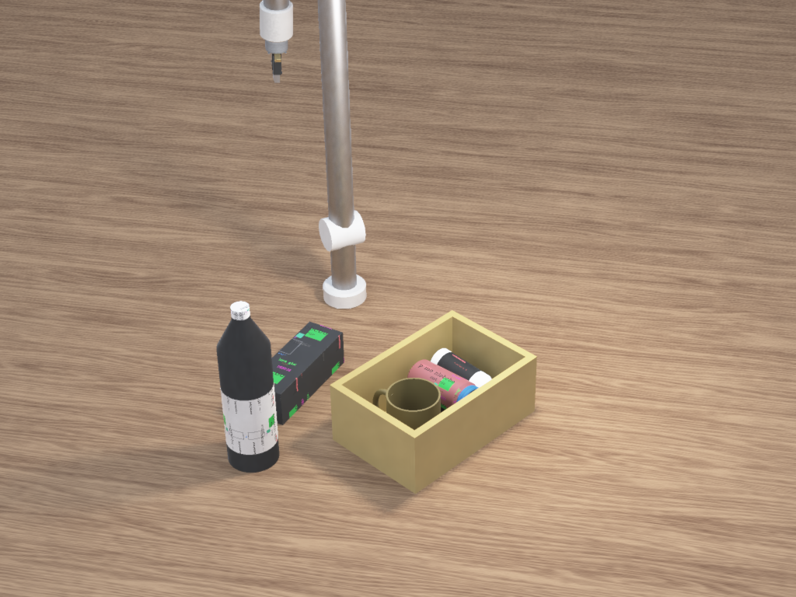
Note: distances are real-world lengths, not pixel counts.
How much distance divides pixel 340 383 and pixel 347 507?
0.695ft

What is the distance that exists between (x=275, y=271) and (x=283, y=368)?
1.372ft

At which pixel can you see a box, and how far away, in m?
(305, 367), 2.708 m

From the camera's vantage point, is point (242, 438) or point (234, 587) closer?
point (234, 587)

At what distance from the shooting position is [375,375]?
264.4 centimetres

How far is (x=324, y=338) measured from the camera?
9.111ft

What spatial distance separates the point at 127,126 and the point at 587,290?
1.224 meters

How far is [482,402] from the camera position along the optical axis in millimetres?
2571

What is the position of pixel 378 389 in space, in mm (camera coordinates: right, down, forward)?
(-34, 157, 2666)

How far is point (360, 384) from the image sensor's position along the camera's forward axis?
2.622 metres

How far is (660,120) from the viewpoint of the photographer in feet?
11.733

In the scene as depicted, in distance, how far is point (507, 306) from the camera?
297.0 centimetres

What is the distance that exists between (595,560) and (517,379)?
14.40 inches

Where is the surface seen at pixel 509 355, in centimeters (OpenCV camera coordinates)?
(19.4, 9.9, 267.0)

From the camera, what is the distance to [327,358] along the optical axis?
2768mm

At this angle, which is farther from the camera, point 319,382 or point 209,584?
point 319,382

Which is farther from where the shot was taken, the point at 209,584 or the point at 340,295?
the point at 340,295

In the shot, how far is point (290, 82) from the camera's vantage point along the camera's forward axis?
12.352 ft
